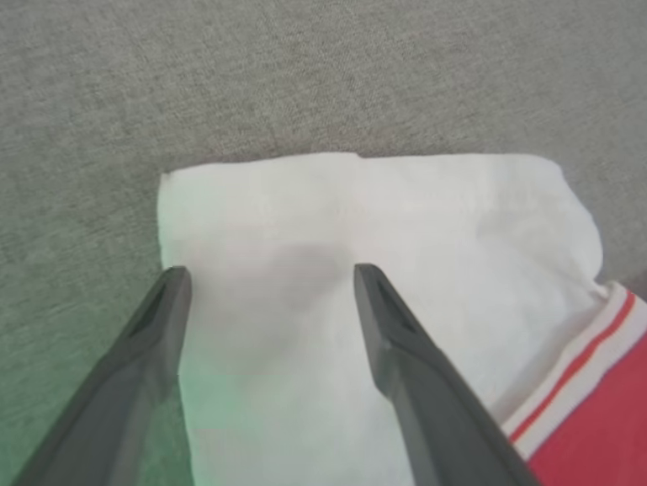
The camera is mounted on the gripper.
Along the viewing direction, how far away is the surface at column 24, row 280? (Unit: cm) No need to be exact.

Maybe 10 cm.

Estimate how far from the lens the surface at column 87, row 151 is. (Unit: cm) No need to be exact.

Maybe 11 cm.

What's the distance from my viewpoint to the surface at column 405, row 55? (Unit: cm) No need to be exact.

Roughly 16 cm.

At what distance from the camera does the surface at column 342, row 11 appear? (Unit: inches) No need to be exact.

About 6 in from the camera.

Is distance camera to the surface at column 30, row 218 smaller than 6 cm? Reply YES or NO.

NO

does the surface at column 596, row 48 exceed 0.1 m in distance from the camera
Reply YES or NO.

YES

